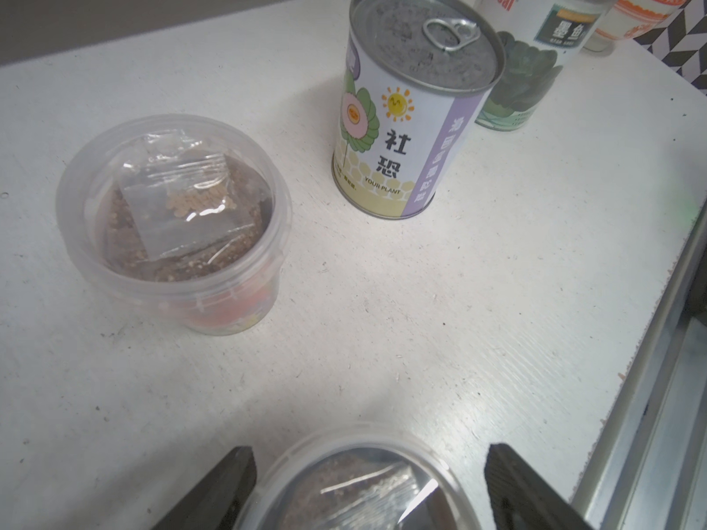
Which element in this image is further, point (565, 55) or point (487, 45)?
point (565, 55)

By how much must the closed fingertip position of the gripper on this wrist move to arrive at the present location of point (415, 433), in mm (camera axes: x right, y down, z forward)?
(29, 22, 50)

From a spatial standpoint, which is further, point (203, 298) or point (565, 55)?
point (565, 55)

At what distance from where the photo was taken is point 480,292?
7.25 inches

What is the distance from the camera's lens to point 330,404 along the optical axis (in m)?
0.140

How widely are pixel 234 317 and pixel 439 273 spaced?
121mm

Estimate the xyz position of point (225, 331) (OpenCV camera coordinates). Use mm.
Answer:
(-60, 30, 140)

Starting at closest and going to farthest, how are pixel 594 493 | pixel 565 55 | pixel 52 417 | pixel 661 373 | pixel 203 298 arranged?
pixel 203 298, pixel 52 417, pixel 594 493, pixel 661 373, pixel 565 55

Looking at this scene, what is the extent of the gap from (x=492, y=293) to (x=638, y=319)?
11.1 centimetres

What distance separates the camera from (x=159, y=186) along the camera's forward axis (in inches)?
4.20

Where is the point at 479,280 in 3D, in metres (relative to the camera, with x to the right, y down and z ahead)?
(0.080, 0.010, 0.188)

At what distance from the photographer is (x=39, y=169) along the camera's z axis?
166mm

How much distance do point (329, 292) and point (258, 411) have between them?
0.066 metres

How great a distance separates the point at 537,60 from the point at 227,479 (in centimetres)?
27.7

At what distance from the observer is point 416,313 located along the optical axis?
0.556 feet

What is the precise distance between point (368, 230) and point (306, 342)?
0.076 m

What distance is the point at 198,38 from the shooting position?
0.234m

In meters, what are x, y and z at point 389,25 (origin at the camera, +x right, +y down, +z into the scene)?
(0.016, -0.101, 0.140)

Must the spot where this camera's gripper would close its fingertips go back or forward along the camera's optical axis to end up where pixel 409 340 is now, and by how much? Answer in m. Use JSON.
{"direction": "forward", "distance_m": 0.070}

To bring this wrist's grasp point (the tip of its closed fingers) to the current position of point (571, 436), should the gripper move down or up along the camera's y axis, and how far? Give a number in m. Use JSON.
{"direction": "down", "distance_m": 0.032}

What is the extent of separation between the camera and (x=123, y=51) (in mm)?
213

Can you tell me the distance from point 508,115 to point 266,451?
276mm

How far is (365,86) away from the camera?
140 mm

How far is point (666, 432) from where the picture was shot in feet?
0.551

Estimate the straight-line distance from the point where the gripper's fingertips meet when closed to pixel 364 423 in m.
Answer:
0.047

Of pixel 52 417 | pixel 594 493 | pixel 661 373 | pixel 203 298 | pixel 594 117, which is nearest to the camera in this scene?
pixel 203 298

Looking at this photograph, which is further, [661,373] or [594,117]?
[594,117]
